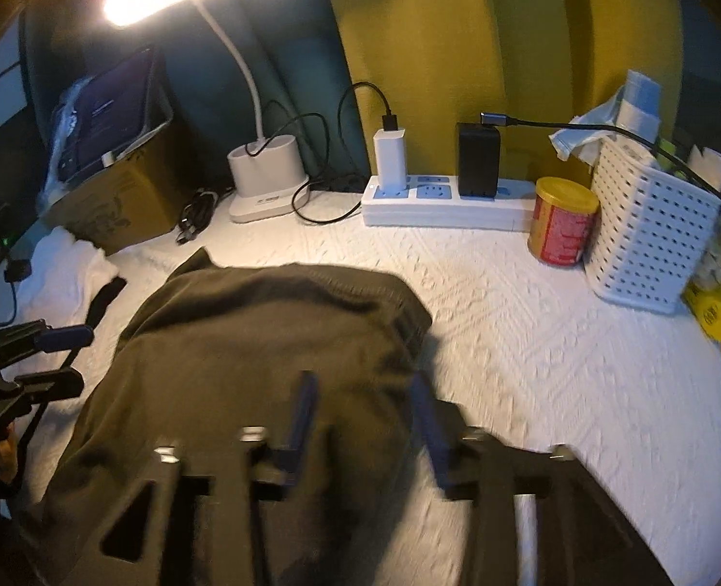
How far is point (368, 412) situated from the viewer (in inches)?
5.02

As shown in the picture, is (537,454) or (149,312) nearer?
(537,454)

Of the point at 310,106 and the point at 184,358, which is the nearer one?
the point at 184,358

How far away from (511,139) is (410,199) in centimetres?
12.6

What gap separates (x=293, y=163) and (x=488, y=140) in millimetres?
232

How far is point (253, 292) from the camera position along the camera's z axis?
0.196 m

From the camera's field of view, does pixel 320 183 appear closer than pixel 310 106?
No

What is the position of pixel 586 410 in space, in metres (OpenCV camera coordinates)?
(0.131, 0.068, 0.126)

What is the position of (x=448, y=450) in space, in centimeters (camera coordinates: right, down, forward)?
(2.4, 4.4, 7.3)

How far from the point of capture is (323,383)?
141 mm

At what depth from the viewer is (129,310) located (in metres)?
0.249

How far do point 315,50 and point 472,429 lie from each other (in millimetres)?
344

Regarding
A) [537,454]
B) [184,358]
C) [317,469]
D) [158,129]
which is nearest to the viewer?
[537,454]

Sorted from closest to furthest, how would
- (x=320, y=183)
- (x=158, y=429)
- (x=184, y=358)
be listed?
(x=158, y=429)
(x=184, y=358)
(x=320, y=183)

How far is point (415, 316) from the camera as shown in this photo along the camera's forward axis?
16.3 centimetres

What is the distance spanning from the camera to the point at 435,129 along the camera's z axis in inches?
10.14

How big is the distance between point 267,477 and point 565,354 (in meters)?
0.182

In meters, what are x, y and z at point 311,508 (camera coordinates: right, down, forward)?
(-0.020, 0.086, 0.096)

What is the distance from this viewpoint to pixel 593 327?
164 millimetres

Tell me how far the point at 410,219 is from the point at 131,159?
0.343 meters

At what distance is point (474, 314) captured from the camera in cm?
19.4

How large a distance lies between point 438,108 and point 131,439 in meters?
0.357

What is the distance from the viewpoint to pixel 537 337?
6.70 inches
